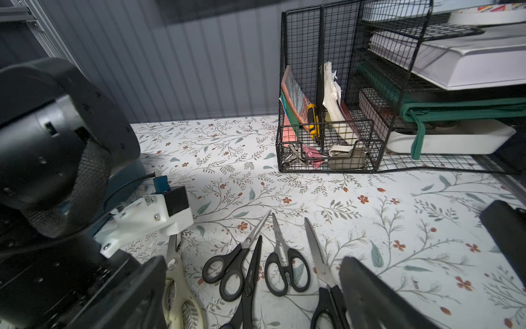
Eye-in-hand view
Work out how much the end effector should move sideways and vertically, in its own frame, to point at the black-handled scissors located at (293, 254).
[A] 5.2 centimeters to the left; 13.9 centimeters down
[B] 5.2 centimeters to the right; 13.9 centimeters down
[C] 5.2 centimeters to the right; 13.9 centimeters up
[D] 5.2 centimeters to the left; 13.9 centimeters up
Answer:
[B]
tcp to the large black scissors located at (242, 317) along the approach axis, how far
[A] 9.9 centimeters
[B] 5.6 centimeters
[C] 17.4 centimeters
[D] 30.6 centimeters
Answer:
[B]
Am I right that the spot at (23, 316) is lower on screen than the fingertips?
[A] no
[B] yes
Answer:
[B]
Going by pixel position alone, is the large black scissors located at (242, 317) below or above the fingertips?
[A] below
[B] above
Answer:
[A]
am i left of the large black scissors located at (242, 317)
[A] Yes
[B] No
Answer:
[B]
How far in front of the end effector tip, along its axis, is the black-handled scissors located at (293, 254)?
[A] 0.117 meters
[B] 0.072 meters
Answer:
[A]
